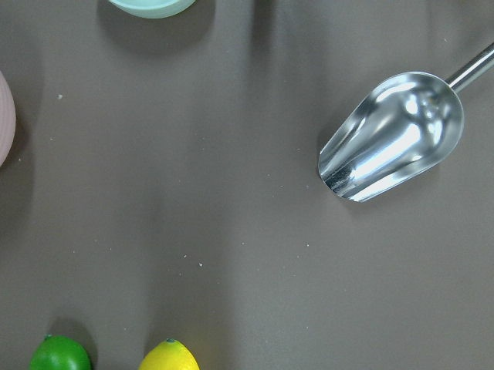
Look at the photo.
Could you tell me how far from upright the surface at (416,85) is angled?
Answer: approximately 48°
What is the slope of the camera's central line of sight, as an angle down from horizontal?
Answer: approximately 87°
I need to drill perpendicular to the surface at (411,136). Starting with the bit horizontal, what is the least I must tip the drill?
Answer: approximately 84°
